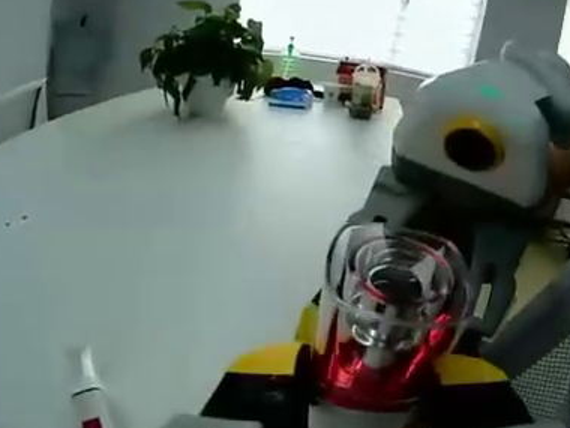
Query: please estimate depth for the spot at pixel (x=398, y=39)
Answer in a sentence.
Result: Relative to the camera, the spot at pixel (x=398, y=39) sits at a depth of 6.3 feet.
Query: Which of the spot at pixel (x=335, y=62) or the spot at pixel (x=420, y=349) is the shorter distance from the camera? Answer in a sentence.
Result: Comparing the spot at pixel (x=335, y=62) and the spot at pixel (x=420, y=349), the smaller distance from the camera belongs to the spot at pixel (x=420, y=349).
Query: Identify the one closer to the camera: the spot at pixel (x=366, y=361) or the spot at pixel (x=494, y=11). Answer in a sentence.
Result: Of the spot at pixel (x=366, y=361) and the spot at pixel (x=494, y=11), the shallower in depth is the spot at pixel (x=366, y=361).
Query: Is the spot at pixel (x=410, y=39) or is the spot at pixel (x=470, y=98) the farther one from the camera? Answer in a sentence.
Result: Of the spot at pixel (x=410, y=39) and the spot at pixel (x=470, y=98), the one sitting further away is the spot at pixel (x=410, y=39).
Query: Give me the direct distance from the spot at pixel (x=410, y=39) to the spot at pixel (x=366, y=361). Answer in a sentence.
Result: Taking depth into account, the spot at pixel (x=410, y=39) and the spot at pixel (x=366, y=361) are 7.8 feet apart.
